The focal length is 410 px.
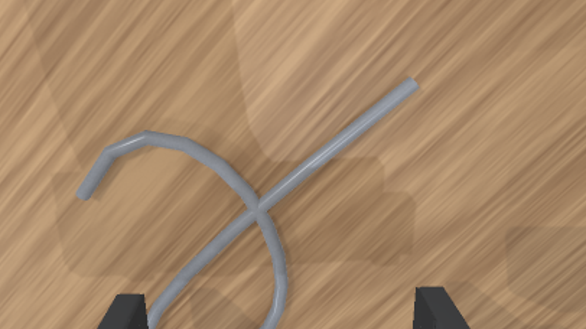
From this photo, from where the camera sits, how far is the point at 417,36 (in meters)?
0.152

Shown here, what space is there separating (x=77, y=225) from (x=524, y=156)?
0.610 feet

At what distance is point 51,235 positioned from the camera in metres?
0.165

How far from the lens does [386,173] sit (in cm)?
17.0

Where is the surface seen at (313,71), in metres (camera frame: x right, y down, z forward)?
(0.008, -0.035, 0.152)

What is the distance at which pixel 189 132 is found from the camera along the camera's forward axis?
15.6 centimetres

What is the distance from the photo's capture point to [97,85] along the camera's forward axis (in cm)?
14.6

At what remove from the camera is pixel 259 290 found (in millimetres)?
184

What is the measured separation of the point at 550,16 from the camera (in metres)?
0.154

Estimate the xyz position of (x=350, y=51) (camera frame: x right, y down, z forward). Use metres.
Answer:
(0.021, -0.042, 0.151)

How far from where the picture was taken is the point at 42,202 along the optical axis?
16.0cm

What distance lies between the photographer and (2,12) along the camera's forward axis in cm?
13.4

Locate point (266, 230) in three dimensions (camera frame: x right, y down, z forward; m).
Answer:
(-0.011, 0.026, 0.167)
